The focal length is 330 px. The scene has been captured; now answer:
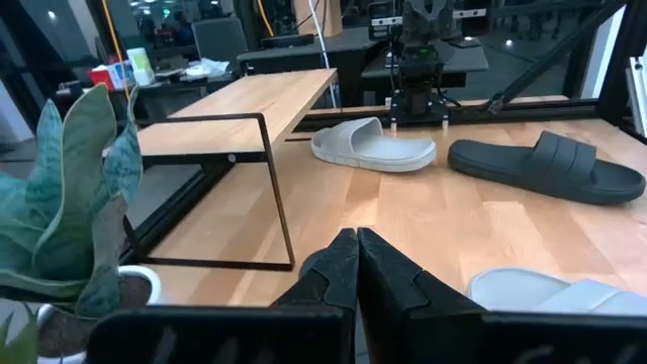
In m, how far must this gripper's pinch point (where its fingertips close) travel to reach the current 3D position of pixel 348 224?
0.33

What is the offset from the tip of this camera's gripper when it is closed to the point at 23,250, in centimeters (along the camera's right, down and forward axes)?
(-18.9, 1.9, 8.2)

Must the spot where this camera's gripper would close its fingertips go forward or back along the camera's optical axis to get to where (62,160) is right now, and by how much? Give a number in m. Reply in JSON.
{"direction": "forward", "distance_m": 0.041}

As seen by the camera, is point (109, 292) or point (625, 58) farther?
point (625, 58)

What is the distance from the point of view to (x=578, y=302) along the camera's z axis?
229mm

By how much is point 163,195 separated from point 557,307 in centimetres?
52.4

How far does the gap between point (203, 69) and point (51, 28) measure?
2.64 m

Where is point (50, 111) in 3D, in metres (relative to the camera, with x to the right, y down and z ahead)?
(-0.181, -0.048, 0.211)

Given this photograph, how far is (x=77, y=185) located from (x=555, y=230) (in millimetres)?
448

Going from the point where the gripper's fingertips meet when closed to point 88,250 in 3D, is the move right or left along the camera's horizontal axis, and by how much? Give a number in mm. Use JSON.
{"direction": "left", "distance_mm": 162}

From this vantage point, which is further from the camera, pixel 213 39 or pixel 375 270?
pixel 213 39

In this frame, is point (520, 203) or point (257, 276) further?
point (520, 203)

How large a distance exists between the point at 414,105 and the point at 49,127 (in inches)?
24.75

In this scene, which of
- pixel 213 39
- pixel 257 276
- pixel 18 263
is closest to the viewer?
pixel 18 263

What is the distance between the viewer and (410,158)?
510 mm

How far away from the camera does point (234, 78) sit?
1.93 meters

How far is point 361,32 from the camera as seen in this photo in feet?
4.17

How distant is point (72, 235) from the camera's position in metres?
0.18

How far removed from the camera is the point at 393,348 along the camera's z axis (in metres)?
0.07

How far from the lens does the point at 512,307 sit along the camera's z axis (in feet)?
0.86

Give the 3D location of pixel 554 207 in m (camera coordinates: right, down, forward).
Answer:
(0.289, 0.028, 0.411)

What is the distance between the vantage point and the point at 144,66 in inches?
85.07

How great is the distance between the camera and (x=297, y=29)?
47.06 inches

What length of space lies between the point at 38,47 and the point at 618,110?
4.83m

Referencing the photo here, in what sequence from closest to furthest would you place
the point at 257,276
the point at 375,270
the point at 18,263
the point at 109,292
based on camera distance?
the point at 375,270 < the point at 18,263 < the point at 109,292 < the point at 257,276

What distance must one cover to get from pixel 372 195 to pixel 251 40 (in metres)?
0.88

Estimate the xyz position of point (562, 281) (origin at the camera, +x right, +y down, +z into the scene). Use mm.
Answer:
(208, 85, 285)
